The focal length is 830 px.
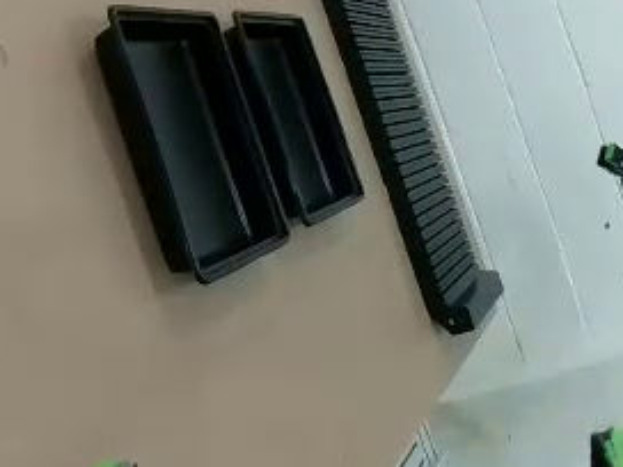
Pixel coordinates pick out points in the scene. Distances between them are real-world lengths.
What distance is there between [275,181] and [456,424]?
173.0cm

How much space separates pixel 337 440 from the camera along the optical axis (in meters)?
0.67

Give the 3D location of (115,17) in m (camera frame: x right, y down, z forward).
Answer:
(-0.126, -0.136, 0.505)

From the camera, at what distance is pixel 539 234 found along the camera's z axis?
206.2 centimetres

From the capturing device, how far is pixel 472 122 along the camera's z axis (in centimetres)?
207.4

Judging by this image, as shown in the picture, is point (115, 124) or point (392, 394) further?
point (392, 394)

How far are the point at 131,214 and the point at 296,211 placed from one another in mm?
191

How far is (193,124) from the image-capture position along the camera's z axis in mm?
607

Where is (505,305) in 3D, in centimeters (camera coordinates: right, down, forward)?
(50.7, 19.2, 213.8)

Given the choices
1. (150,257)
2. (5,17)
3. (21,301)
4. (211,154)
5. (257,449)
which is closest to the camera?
(21,301)

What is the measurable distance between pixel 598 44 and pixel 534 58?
0.542 ft

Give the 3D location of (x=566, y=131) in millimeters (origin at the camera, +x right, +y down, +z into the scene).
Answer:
(632, -253, 1983)

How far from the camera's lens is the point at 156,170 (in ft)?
1.73

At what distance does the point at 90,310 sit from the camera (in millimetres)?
462

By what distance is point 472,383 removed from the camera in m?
2.21

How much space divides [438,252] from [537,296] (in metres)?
1.24

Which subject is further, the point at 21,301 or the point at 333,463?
the point at 333,463

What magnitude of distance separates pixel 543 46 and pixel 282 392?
1584mm

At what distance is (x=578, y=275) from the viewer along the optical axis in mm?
2042

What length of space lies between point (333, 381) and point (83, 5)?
14.34 inches

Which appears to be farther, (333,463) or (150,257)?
(333,463)

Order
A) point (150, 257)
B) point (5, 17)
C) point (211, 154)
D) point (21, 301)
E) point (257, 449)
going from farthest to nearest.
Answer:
point (211, 154) > point (257, 449) > point (150, 257) > point (5, 17) > point (21, 301)

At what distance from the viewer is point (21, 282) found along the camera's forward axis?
42.1cm
